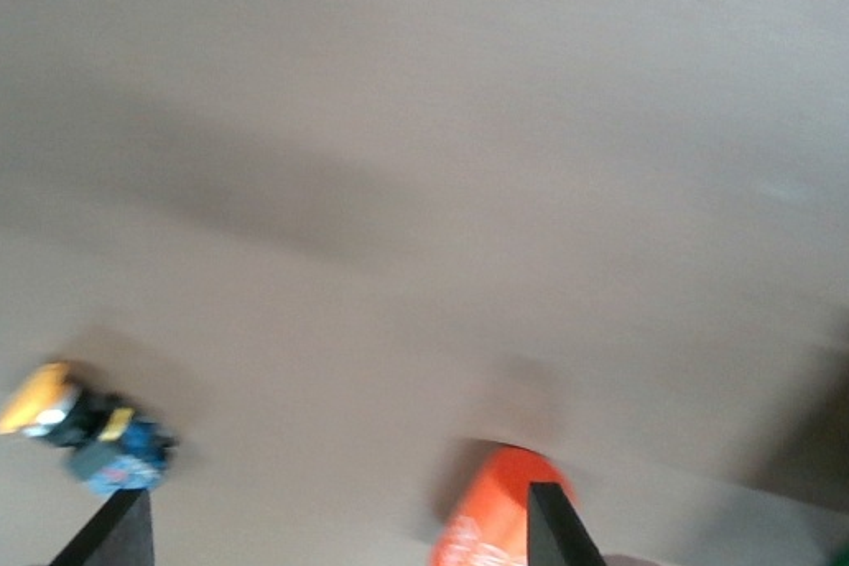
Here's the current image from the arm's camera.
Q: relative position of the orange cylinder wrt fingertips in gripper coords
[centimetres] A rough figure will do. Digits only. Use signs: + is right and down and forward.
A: [+6, +10, +15]
